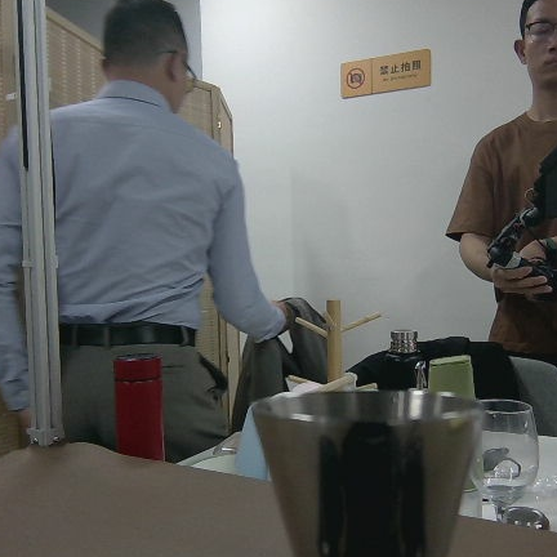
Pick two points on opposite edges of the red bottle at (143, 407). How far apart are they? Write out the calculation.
True size ≈ 6.2 cm
Edge pixels: (116, 409), (163, 407)
Apparent size = √((163 − 116)² + (409 − 407)²) = 47 px
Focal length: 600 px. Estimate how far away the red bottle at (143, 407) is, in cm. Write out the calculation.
Depth = focal length × true size / apparent size = 600 × 6.2 / 47 = 79.1 cm
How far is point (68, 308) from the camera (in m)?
1.075
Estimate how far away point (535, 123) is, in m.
1.515
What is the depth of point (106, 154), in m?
1.059
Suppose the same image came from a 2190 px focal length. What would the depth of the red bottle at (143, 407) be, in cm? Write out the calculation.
Depth = focal length × true size / apparent size = 2190 × 6.2 / 47 = 288.9 cm
